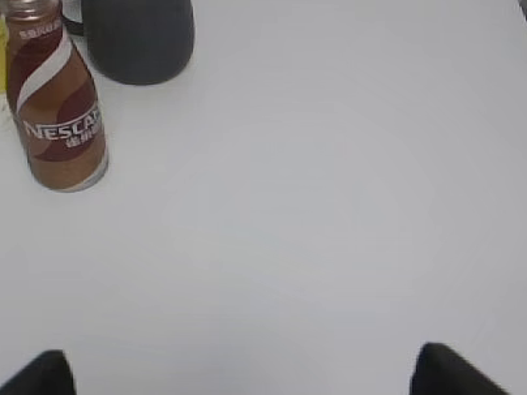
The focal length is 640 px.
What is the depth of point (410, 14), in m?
0.60
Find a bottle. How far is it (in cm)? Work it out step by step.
Position in the image: (51, 93)
Opposite edges: (7, 89), (89, 72)
Size in pixels = √((89 - 7)² + (89 - 72)²) = 84 px
Actual size ≈ 5.0 cm
Distance from the camera = focal length · actual size / size in pixels = 640 · 5.0 / 84 = 38.1 cm
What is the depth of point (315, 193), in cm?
46.0
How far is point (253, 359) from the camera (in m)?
0.38
